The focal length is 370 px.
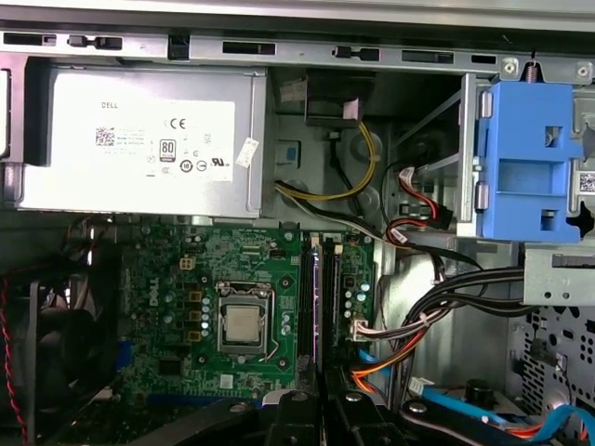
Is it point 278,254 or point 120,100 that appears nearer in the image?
point 120,100

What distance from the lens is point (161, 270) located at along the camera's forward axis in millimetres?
340

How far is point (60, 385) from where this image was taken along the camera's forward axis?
0.222 metres

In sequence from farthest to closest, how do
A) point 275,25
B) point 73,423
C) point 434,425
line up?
1. point 73,423
2. point 275,25
3. point 434,425

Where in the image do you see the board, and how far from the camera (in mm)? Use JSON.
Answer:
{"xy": [187, 279], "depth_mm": 340}

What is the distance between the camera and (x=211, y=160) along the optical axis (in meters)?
0.197

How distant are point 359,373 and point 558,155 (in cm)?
21.4

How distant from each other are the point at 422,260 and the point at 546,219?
0.168 meters

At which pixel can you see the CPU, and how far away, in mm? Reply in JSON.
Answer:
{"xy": [242, 323], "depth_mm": 335}

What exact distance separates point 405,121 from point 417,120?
1.2 centimetres

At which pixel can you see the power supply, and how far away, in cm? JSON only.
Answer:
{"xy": [139, 139], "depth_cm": 19.7}

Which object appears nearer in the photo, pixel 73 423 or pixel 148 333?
pixel 73 423

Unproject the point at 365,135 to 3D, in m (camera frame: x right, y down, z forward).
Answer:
(0.053, -0.070, 0.279)

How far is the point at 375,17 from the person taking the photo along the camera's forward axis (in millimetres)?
177

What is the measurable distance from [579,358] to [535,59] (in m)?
0.231

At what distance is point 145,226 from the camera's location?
13.36 inches

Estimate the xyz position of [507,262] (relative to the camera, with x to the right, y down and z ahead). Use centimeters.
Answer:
(17.3, 2.8, 30.0)

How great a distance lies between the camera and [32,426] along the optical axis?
0.648 ft

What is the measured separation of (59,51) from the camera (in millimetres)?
187

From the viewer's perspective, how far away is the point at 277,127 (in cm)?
32.5
